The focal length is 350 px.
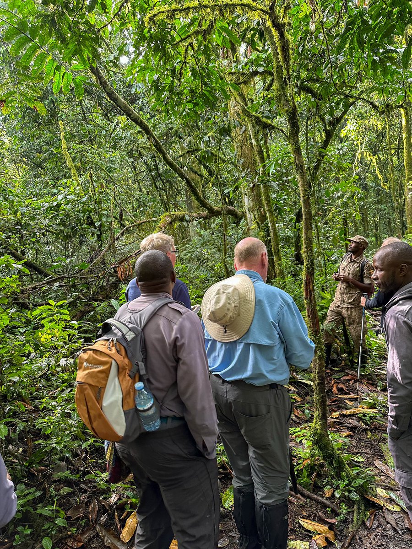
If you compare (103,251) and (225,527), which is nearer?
(225,527)

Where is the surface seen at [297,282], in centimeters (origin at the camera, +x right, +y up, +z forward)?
(188, -16, 711)

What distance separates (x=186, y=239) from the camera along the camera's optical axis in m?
10.9

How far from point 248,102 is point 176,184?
4589mm

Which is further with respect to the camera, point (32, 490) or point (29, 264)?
point (29, 264)

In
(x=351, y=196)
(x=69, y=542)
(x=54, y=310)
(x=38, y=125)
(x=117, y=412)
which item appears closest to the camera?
(x=117, y=412)

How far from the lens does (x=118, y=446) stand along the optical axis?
224 centimetres

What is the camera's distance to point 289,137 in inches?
137

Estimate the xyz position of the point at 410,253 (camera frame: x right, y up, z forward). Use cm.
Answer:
(149, 15, 253)

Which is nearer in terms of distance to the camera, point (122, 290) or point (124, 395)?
point (124, 395)

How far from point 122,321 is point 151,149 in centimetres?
716

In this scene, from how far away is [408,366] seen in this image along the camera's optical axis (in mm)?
2322

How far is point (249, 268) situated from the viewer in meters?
2.86

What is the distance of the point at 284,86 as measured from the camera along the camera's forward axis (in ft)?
11.1

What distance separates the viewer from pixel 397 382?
240 cm

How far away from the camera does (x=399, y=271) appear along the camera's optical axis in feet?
8.32

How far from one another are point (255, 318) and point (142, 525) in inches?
63.9

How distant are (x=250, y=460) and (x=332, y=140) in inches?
306

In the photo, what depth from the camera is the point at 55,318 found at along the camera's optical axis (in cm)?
403

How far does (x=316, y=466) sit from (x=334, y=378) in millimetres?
2668

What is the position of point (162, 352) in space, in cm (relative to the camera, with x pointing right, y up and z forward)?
(-26, -47, 213)

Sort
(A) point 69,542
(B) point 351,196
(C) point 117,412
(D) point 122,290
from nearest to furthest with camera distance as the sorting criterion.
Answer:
1. (C) point 117,412
2. (A) point 69,542
3. (D) point 122,290
4. (B) point 351,196

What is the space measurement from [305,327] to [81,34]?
9.77 ft
